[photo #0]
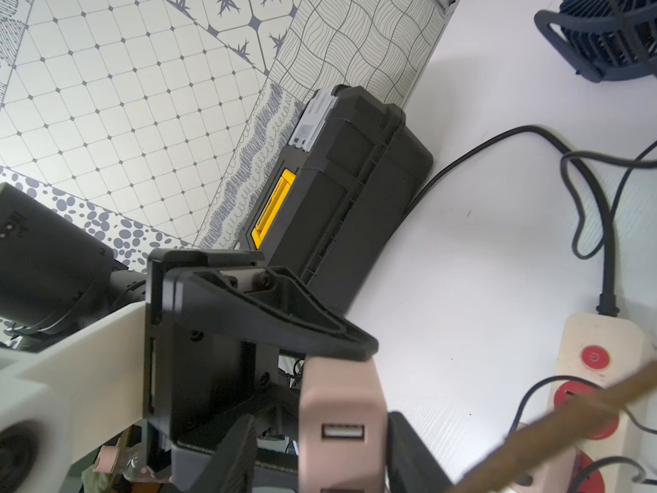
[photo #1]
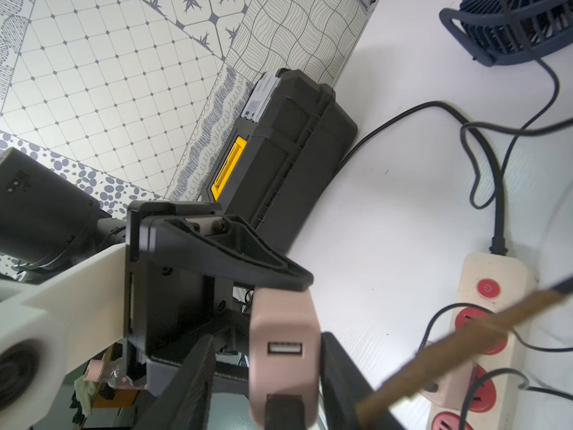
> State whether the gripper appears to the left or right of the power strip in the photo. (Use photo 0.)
left
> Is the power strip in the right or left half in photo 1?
right
